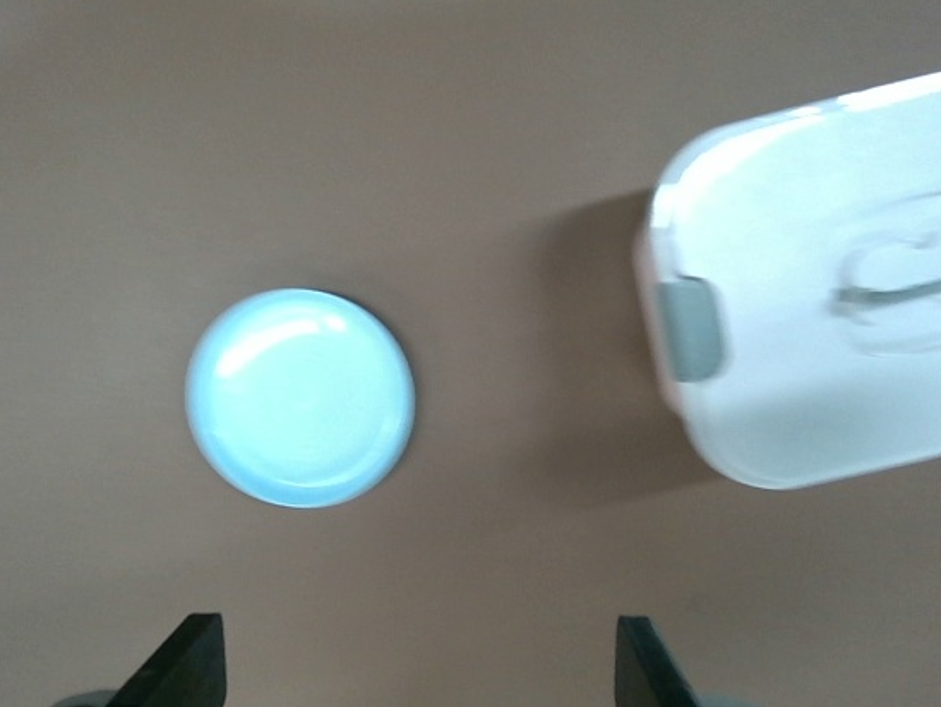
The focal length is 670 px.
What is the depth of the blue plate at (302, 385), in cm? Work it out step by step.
True span ≈ 19.4 cm
Opposite edges: (187, 398), (413, 398)
Apparent span = 413 - 187 = 226 px
Depth = focal length * true span / apparent span = 670 * 19.4 / 226 = 57.5 cm
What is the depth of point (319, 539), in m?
0.592
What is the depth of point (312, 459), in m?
0.578
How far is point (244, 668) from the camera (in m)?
0.606
